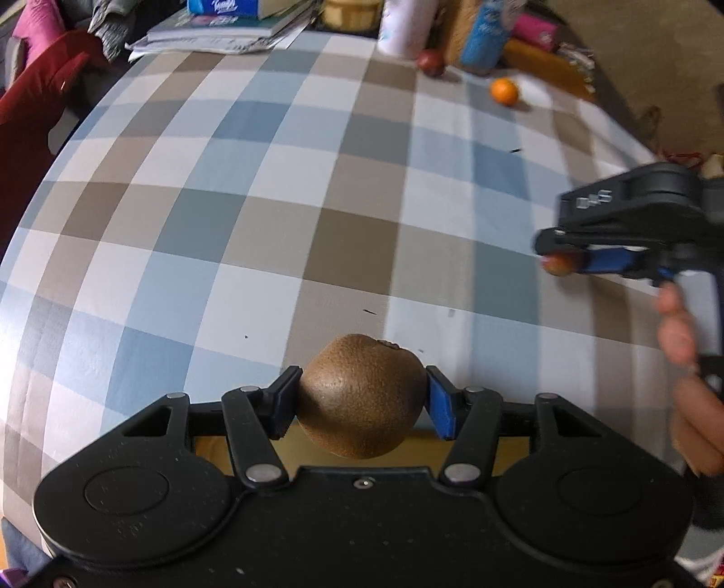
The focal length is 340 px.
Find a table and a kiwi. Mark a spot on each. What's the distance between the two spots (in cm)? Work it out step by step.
Table: pixel (254, 235), depth ~ 25.1 cm
Kiwi: pixel (362, 396), depth ~ 11.8 cm
Difference across the image ~ 11.9 cm
Depth difference = 25.1 - 11.8 = 13.3 cm
Total distance = sqrt(difference across the image**2 + depth difference**2) = sqrt(11.9**2 + 13.3**2) = 17.8 cm
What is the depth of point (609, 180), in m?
0.123
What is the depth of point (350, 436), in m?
0.118
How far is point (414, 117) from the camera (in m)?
0.325
